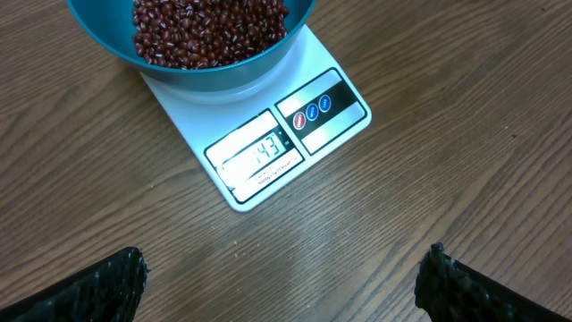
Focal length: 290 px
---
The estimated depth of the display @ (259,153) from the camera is 247 mm.
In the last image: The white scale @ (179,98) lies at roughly 241 mm from the camera.
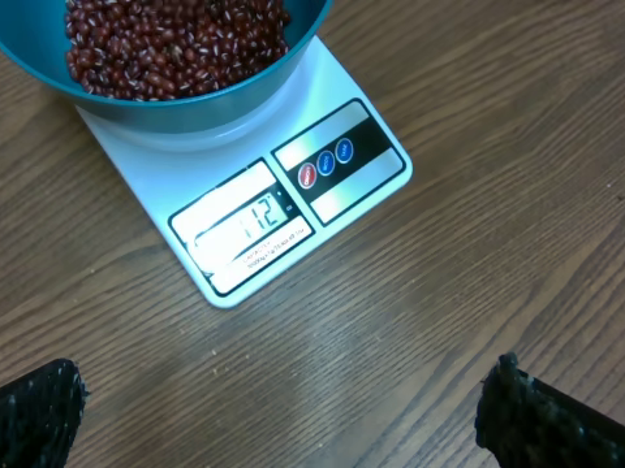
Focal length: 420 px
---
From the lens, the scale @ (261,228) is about 246 mm away.
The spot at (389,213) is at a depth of 277 mm.
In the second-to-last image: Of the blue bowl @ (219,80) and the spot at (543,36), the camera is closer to the blue bowl @ (219,80).
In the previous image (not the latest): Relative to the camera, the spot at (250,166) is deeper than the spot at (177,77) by 64 mm.
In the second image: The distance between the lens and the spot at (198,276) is 235 mm.
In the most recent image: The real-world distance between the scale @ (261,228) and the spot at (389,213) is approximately 86 mm.
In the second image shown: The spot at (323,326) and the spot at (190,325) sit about 79 mm from each other.
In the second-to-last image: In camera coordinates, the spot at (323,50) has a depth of 268 mm.
